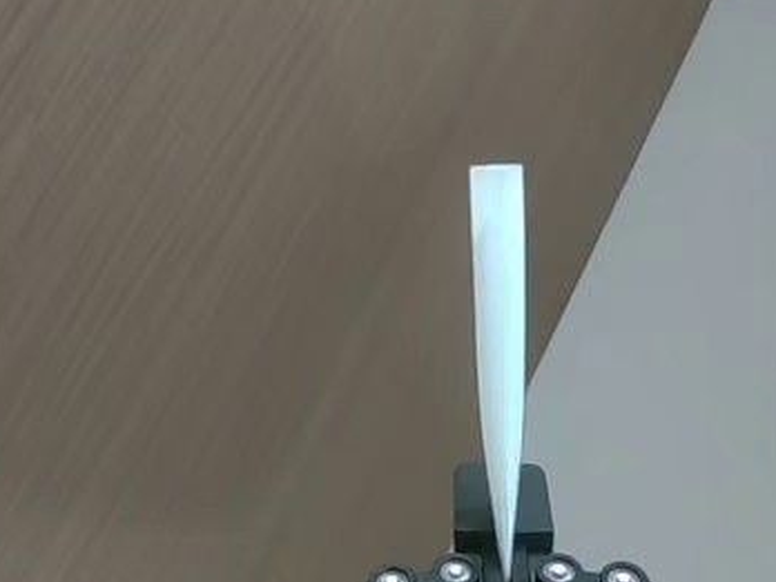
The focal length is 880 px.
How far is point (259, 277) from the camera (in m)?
0.419
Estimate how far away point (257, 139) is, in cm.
38.0
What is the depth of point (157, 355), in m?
0.381
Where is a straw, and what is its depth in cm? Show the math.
Pixel: (496, 342)
Opposite edges: (497, 163), (497, 540)
Size in the image = 540 - 163 = 377 px
Real size ≈ 6.9 cm
Depth = focal length * real size / size in the image = 880 * 6.9 / 377 = 16.1 cm
